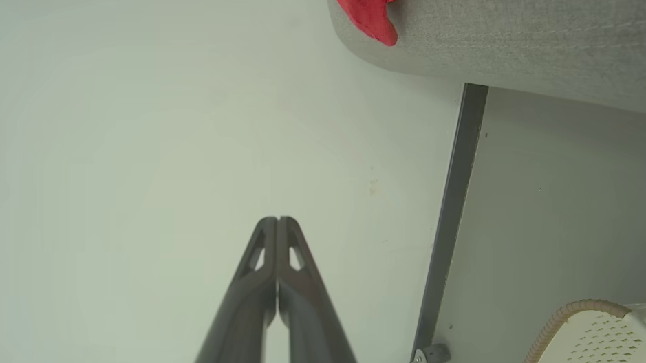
- What depth would a depth sensor at the camera report for the spot at pixel <142, 248>? In m, please. Number only.
= 0.608
- Is it the spot at pixel <538, 69> or the spot at pixel <367, 314> that's farther from the camera?
= spot at pixel <367, 314>
- What's the depth to the spot at pixel <322, 13>? In m, please. Number only.
= 0.574
- How far into the scene is the spot at pixel <3, 212>, counting from the camera? In m, please. Number only.
= 0.505
